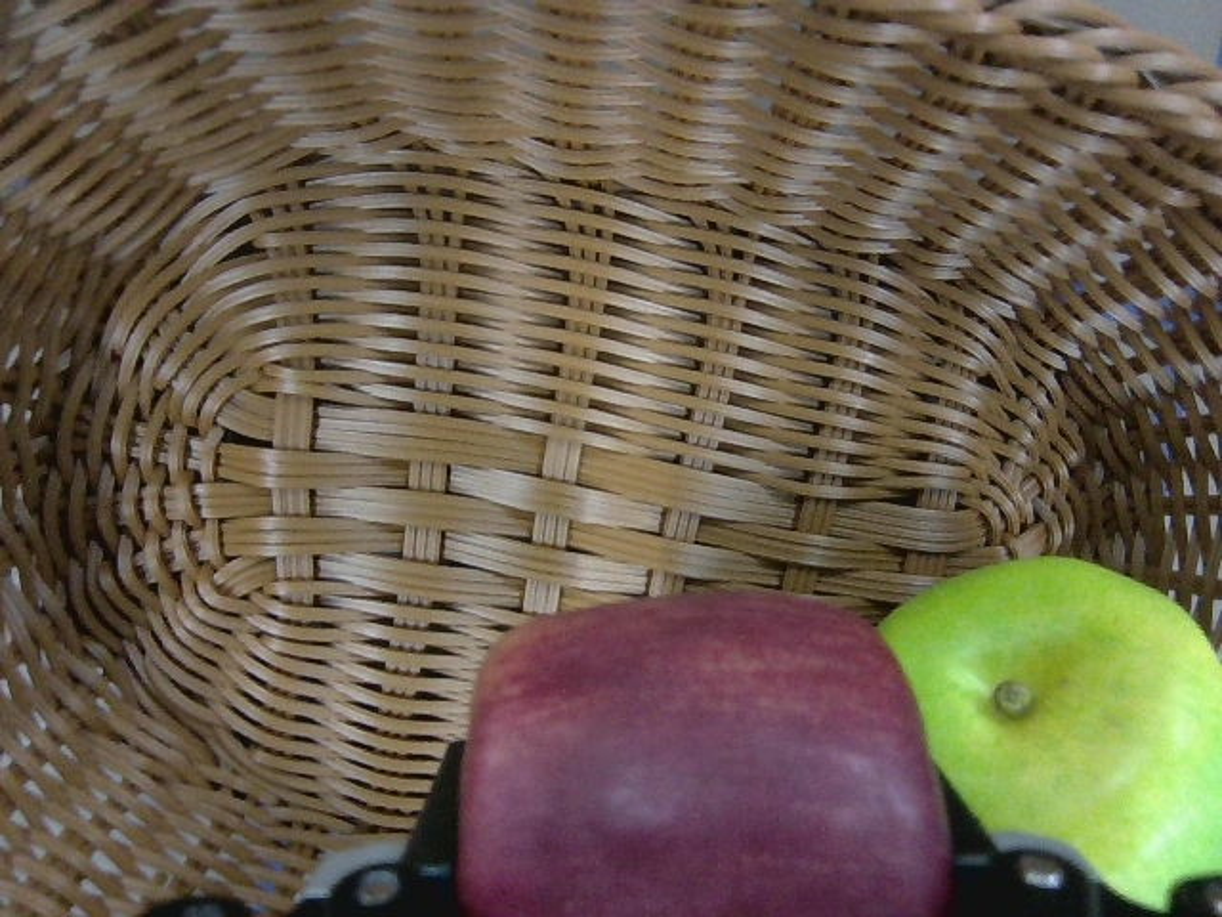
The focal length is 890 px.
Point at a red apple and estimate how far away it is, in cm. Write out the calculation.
Position in the image: (701, 755)
Edges: (466, 754), (927, 754)
Size in the image = 927 - 466 = 461 px
True size ≈ 7.1 cm
Distance from the camera = focal length × true size / size in the image = 890 × 7.1 / 461 = 13.7 cm
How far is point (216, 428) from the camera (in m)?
0.210
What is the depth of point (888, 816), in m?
0.127
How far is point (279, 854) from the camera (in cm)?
21.4
